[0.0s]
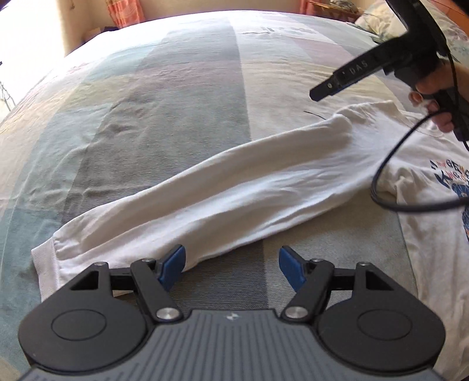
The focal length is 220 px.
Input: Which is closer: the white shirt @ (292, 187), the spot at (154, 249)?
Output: The spot at (154, 249).
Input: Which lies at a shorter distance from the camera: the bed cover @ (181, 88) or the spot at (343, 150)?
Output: The spot at (343, 150).
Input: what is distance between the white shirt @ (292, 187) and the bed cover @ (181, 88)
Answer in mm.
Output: About 261 mm.
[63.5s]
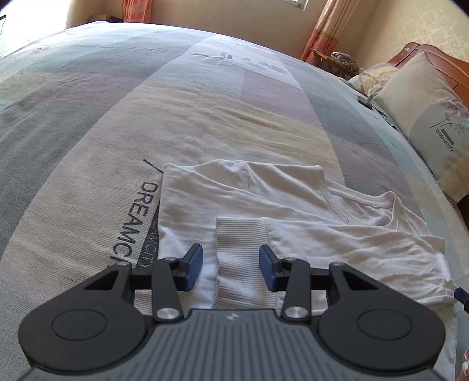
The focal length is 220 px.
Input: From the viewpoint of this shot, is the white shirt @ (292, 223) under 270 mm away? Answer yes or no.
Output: Yes.
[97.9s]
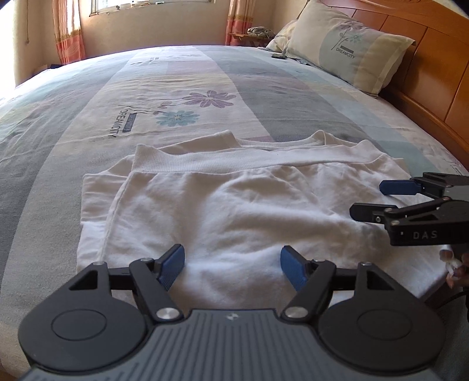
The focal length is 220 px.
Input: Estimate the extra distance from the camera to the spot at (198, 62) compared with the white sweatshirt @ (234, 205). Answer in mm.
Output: About 479 mm.
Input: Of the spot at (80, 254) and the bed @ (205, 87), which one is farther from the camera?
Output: The bed @ (205, 87).
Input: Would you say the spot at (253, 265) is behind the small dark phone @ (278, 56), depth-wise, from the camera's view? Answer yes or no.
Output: No.
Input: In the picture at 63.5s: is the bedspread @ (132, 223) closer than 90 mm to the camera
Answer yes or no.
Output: No.
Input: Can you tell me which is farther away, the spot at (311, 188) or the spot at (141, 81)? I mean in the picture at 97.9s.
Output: The spot at (141, 81).
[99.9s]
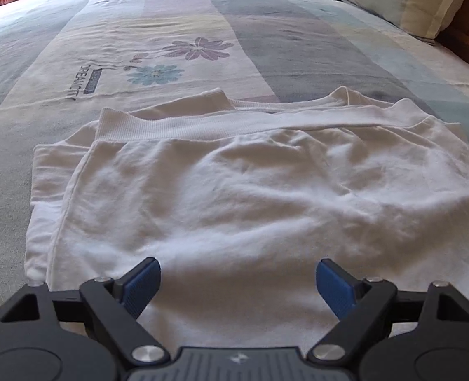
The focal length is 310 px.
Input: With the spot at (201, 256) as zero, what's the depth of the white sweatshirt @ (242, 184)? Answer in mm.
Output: About 41 mm.
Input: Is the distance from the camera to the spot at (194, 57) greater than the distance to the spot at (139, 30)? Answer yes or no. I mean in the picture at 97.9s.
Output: No.
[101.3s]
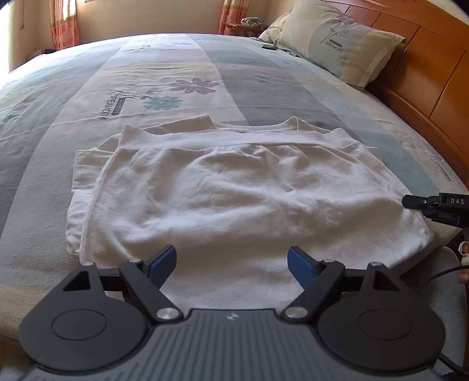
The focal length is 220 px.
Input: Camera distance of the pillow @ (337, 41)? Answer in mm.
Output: About 682 mm.
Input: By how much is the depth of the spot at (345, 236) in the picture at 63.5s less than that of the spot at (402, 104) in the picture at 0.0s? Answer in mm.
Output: 125 mm.
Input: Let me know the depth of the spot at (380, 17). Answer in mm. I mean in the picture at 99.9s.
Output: About 821 mm.
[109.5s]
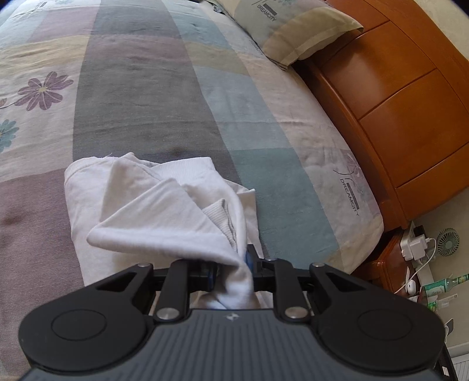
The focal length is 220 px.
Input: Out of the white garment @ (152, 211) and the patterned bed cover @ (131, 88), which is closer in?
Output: The white garment.
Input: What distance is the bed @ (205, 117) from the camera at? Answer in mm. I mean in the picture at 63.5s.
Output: About 288 mm.
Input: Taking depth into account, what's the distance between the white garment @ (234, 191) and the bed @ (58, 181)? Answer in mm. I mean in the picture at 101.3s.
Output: About 209 mm.
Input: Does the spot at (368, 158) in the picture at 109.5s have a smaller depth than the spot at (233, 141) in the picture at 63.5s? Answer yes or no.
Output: No.
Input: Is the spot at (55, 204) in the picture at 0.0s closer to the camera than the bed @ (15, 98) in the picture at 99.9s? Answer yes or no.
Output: Yes.
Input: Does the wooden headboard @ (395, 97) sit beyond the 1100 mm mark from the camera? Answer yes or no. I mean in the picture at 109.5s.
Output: No.
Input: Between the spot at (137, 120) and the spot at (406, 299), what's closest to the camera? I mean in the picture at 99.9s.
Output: The spot at (406, 299).
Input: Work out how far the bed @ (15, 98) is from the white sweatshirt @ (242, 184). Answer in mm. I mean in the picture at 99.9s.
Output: About 325 mm.
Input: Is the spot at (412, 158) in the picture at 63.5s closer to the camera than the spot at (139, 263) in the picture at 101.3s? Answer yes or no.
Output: No.
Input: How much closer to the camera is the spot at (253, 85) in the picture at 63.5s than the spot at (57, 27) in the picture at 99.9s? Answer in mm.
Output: 90 mm.
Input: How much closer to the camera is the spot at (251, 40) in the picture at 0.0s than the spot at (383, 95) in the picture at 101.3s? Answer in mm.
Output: 226 mm.
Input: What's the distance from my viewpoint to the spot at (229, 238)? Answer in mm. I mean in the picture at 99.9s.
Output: About 184 mm.
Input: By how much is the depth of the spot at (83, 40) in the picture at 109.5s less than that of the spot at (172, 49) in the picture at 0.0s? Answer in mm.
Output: 176 mm.
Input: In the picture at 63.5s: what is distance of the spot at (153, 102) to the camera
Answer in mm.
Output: About 281 mm.
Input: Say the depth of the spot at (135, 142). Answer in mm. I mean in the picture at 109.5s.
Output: About 276 mm.
